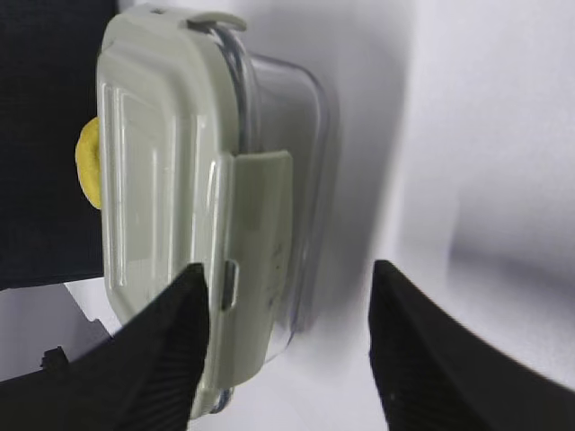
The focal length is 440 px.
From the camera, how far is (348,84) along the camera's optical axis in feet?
0.497

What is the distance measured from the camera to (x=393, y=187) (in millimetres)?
143

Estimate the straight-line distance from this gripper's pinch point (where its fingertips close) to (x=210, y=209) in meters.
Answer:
0.031

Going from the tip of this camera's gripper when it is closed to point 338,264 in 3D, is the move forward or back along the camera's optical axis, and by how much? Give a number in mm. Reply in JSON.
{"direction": "forward", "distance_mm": 49}

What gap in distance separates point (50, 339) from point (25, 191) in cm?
92.9

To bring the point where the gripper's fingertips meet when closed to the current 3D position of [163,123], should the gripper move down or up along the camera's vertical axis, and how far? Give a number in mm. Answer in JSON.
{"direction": "up", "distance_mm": 48}

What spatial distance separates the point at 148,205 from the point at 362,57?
0.087m

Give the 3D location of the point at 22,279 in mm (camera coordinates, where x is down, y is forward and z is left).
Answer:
(58, 317, 190)

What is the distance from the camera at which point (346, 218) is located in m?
0.163

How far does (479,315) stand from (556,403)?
0.218ft

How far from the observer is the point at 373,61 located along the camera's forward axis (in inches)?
5.57

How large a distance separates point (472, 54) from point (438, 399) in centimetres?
8.5

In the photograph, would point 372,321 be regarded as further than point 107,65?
No

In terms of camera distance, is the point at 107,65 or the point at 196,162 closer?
the point at 196,162

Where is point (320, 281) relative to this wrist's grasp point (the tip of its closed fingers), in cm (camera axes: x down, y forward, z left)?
(0.8, 5.9, -1.4)

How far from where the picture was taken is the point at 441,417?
0.071 m

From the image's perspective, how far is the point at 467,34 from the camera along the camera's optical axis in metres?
0.115

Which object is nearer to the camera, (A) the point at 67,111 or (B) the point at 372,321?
(B) the point at 372,321

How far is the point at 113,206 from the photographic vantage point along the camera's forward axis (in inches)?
7.28

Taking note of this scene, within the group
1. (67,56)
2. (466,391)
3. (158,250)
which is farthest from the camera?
(67,56)

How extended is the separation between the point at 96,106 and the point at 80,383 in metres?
0.286

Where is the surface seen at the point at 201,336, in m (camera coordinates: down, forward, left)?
(0.035, 0.111, 0.022)

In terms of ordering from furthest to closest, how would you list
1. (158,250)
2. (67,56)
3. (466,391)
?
(67,56) > (158,250) > (466,391)

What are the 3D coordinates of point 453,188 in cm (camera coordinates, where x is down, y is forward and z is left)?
(-0.3, 12.6, -4.6)

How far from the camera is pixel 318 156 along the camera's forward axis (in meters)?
0.168

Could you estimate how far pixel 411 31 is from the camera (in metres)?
0.129

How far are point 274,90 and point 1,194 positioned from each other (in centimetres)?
21.7
